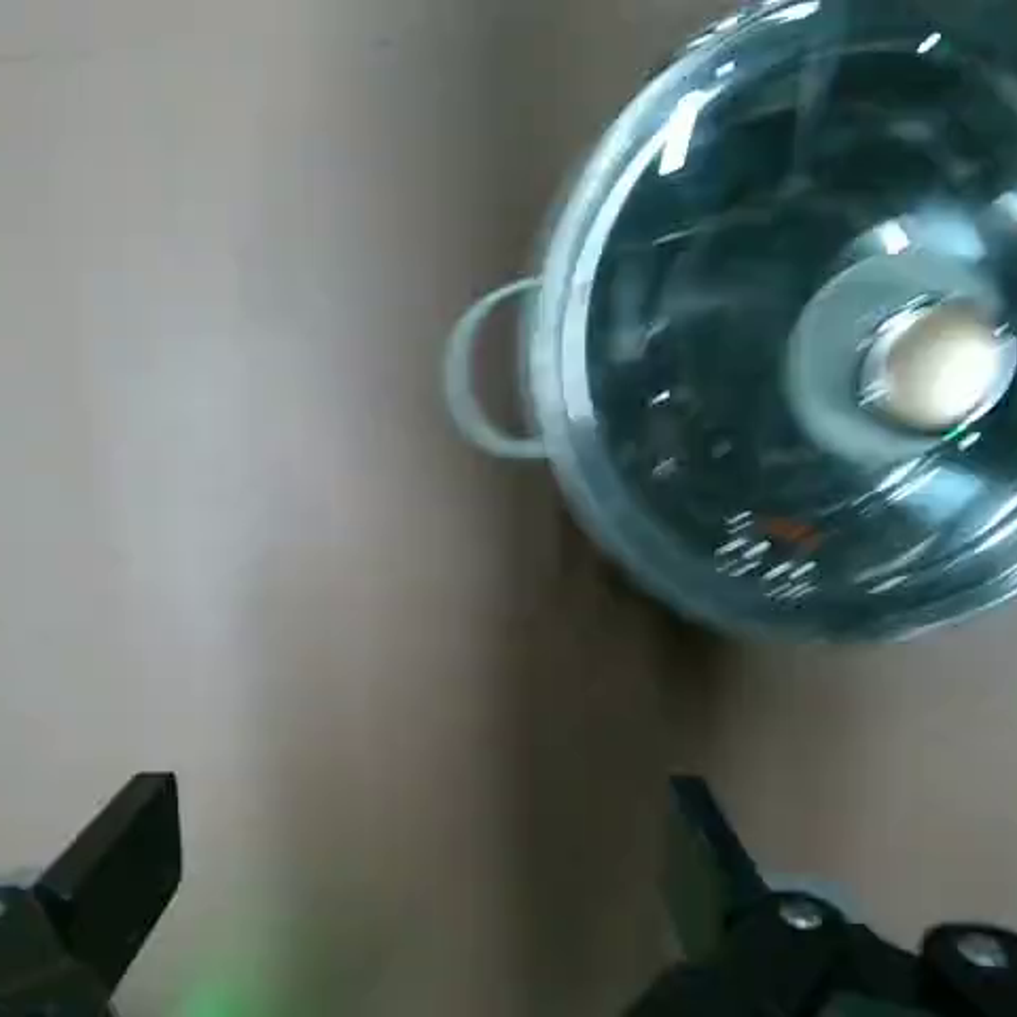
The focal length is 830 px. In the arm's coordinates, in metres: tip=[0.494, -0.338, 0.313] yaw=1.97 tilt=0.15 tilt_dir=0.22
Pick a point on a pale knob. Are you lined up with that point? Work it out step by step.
Pale knob: at (937, 367)
Spot straight below the gripper: (478, 460)
Gap right in the image: about 0.144 m
Gap up in the image: about 0.067 m
Image right, in the arm's axes = (cos(yaw), sin(yaw)) = (cos(1.97), sin(1.97)) = (-0.389, 0.921)
Image up, in the arm's axes = (-sin(yaw), cos(yaw)) = (-0.921, -0.389)
Move = gap right * image right + gap up * image up = 0.144 * (-0.389, 0.921) + 0.067 * (-0.921, -0.389) = (-0.118, 0.107) m
Target = tip + move = (0.494, -0.338) + (-0.118, 0.107) = (0.376, -0.231) m
Length of the move = sqrt((-0.118)^2 + 0.107^2) = 0.159 m
Lined up (within 0.02 m)? 0.159 >= 0.02, so no
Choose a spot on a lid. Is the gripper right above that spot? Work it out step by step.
Lid: at (848, 318)
Spot straight below the gripper: (478, 460)
Gap right in the image: about 0.124 m
Gap up in the image: about 0.081 m
Image right, in the arm's axes = (cos(yaw), sin(yaw)) = (cos(1.97), sin(1.97)) = (-0.389, 0.921)
Image up, in the arm's axes = (-sin(yaw), cos(yaw)) = (-0.921, -0.389)
Move = gap right * image right + gap up * image up = 0.124 * (-0.389, 0.921) + 0.081 * (-0.921, -0.389) = (-0.123, 0.083) m
Target = tip + move = (0.494, -0.338) + (-0.123, 0.083) = (0.371, -0.255) m
Length of the move = sqrt((-0.123)^2 + 0.083^2) = 0.148 m
Lined up (within 0.02 m)? 0.148 >= 0.02, so no
